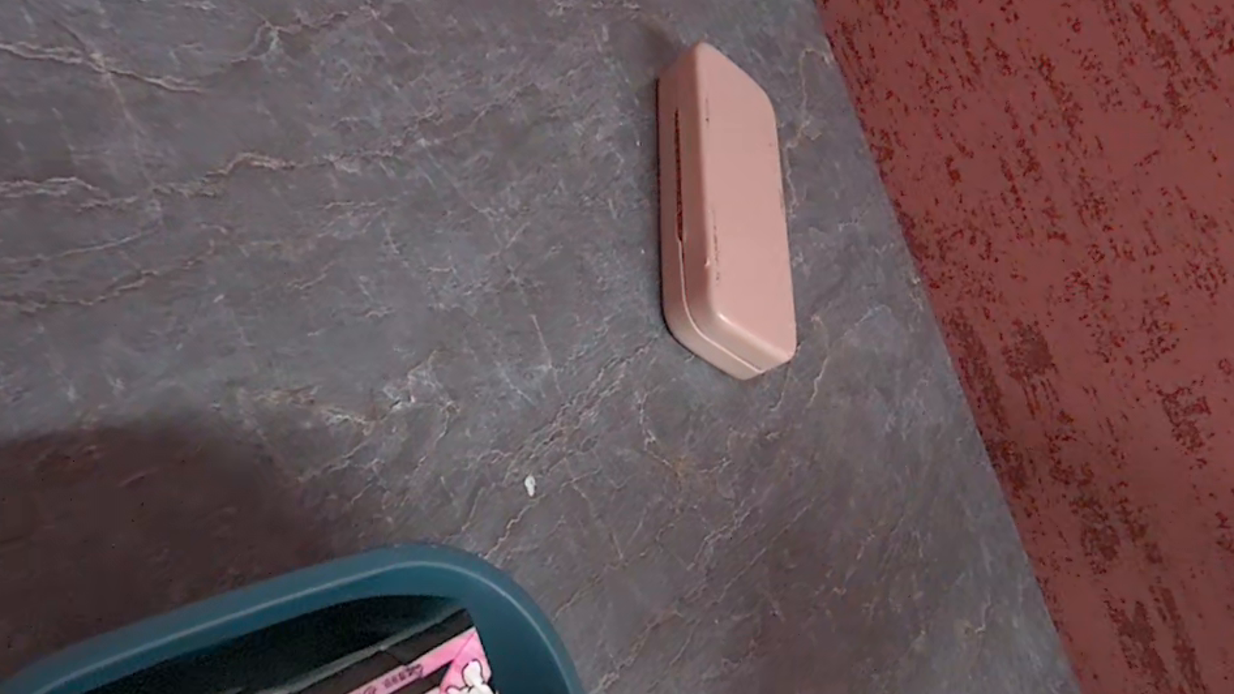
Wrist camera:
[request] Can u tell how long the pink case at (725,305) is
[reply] approx. 16.8 cm
